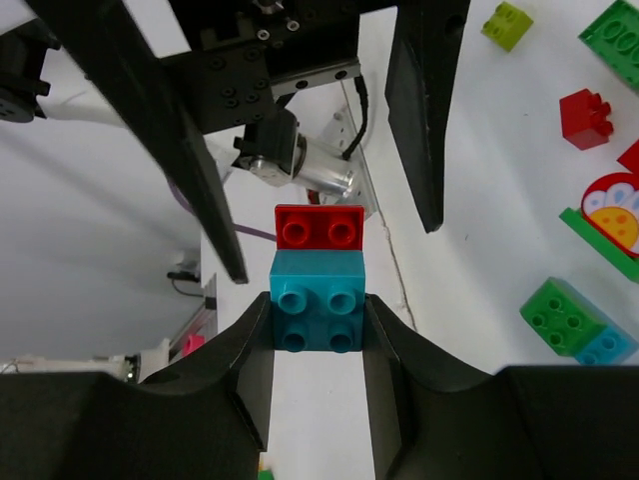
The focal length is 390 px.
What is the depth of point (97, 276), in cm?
130.7
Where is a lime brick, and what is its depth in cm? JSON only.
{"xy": [509, 22], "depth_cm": 35.6}
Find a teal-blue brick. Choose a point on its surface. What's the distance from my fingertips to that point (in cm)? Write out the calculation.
Where the fingertips would meet: pixel (319, 302), depth: about 14.9 cm
Teal-blue brick: pixel (318, 285), depth: about 12.8 cm
Forward = object depth - fingertip depth = 12.8 - 14.9 = -2.1 cm
Right of the fingertips: about 0.0 cm
Down from the fingertips: about -0.8 cm
Distance = sqrt(forward^2 + right^2 + down^2) = sqrt((-2.1)^2 + 0.0^2 + (-0.8)^2) = 2.2 cm
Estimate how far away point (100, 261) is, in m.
1.25
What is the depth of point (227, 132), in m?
0.43
